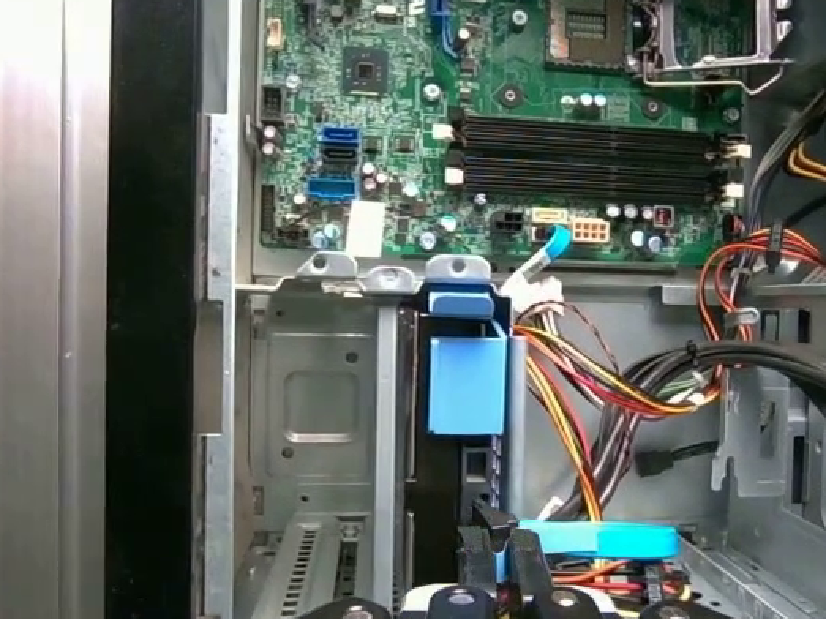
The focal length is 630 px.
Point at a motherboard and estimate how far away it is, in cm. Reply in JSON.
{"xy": [457, 103], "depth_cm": 30.8}
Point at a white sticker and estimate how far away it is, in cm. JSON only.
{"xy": [365, 225], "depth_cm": 24.5}
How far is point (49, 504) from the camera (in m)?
0.305
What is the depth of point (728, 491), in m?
0.348
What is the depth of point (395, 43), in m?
0.303
